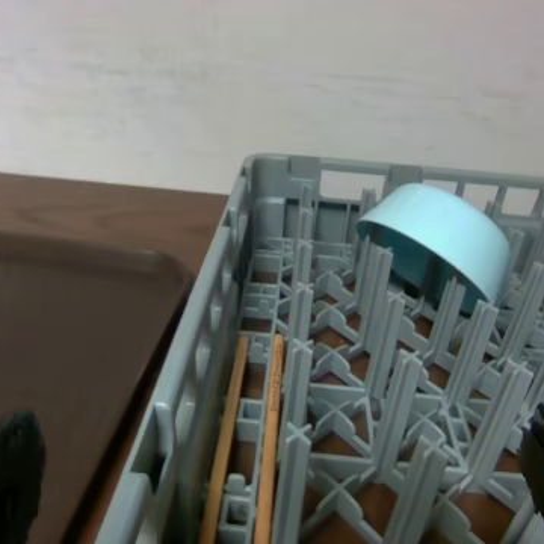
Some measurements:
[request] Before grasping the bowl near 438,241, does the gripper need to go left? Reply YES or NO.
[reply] NO
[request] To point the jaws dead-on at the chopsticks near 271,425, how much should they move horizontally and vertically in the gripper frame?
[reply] Move the gripper 0.3 centimeters to the left and 13.1 centimeters down.
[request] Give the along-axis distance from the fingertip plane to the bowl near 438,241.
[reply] 23.3 centimeters or so.
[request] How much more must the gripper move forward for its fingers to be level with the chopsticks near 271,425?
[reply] The chopsticks near 271,425: 15.1 centimeters.
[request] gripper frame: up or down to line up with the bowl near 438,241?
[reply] To aim directly at the bowl near 438,241, the end effector must shift, in its own frame, down.
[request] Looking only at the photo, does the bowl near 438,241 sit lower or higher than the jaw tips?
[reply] In the photo, the bowl near 438,241 appears higher than the jaw tips.
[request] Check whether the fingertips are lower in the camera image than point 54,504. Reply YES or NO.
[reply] NO.
